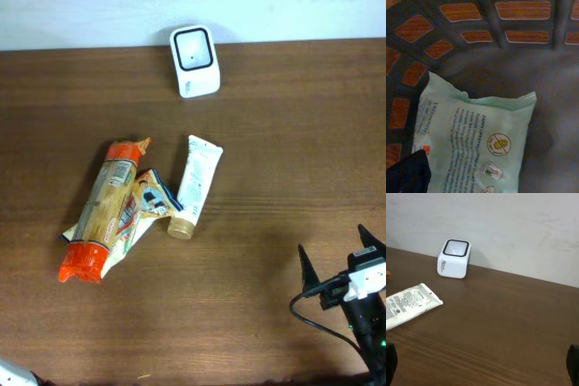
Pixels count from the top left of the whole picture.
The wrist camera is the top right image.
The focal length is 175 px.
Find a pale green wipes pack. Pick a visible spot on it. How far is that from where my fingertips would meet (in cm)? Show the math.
Where the fingertips would meet: pixel (504, 158), depth ≈ 9.5 cm
Pale green wipes pack: pixel (473, 142), depth ≈ 10.0 cm
Ahead = object depth − fingertip depth = 10.0 − 9.5 = 0.5 cm
Right of the fingertips ≈ -1.8 cm
Down from the fingertips ≈ -0.8 cm
Total distance = √(ahead² + right² + down²) = √(0.5² + (-1.8)² + (-0.8)²) = 2.0 cm
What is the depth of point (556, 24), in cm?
9.3
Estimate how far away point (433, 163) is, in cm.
10.4
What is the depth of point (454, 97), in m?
0.11
